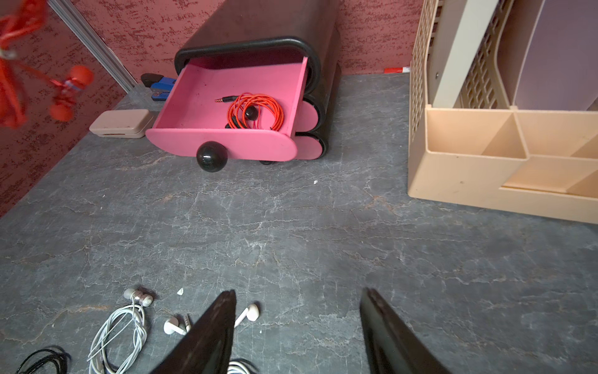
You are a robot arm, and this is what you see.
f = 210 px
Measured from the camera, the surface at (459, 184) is 24.1 cm away.
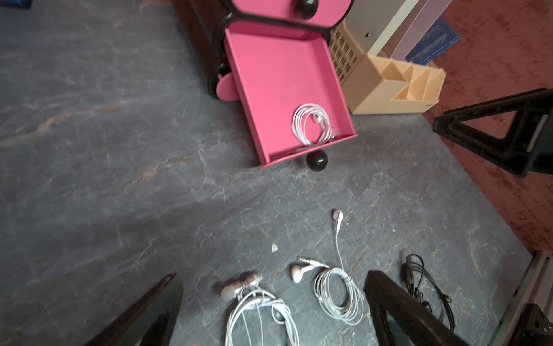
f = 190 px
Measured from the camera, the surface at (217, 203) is 23.9 cm away.
